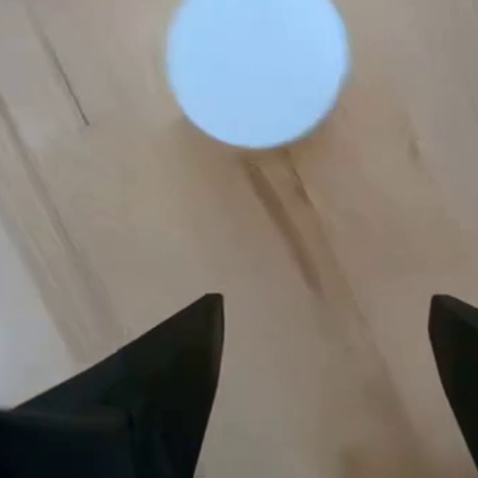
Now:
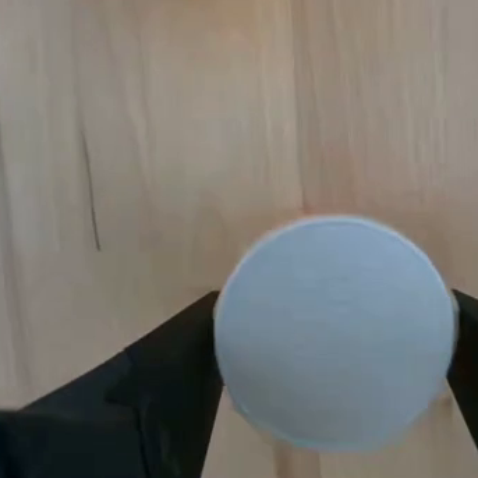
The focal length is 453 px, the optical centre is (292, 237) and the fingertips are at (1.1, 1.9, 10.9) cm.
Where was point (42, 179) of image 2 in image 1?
[27, 84]
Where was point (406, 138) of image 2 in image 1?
out of view
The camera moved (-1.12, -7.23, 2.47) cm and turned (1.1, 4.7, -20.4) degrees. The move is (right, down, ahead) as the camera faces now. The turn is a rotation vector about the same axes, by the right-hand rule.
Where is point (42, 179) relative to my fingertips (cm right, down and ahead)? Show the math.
Same point in image 1: (27, 84)
Lens distortion: small
Without the rotation = (27, 84) rotated by (-1.1, -4.7, 20.4) degrees = (51, -6)
Shift in y = -6 − 179 = -185 px
Pixels from centre = -6 − 237 = -243 px
Depth = (focal length × move down − pixels from centre × move ahead) ÷ shift = (453 × (-7.23) − (-243) × 2.47) ÷ (-185) = (-3275.19 − (-600.21)) ÷ (-185) = -2674.98 ÷ (-185) = 14.5 cm
Right of the camera = (x − centre x) × depth ÷ focal length = (42 − 292) × 14.5 ÷ 453 = -8.0 cm
Down from the camera = (y − centre y) × depth ÷ focal length = (179 − 237) × 14.5 ÷ 453 = -1.9 cm
Offset = (right, down, depth) − fingertips = (-8.0, -1.9, 14.5) − (1.1, 1.9, 10.9) = (-9.1, -3.8, 3.6) cm
Is that point where the fingertips would close? no
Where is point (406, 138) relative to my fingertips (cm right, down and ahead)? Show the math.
Same point in image 1: out of view, so can't triangulate
Depth by eye ≈ 14.3 cm
Right of the camera = (x − centre x) × depth ÷ focal length = (406 − 292) × 14.3 ÷ 453 = 3.6 cm
Down from the camera = (y − centre y) × depth ÷ focal length = (138 − 237) × 14.3 ÷ 453 = -3.1 cm
Offset = (right, down, depth) − fingertips = (3.6, -3.1, 14.3) − (1.1, 1.9, 10.9) = (2.5, -5.0, 3.4) cm
Is that point where the fingertips would close? no
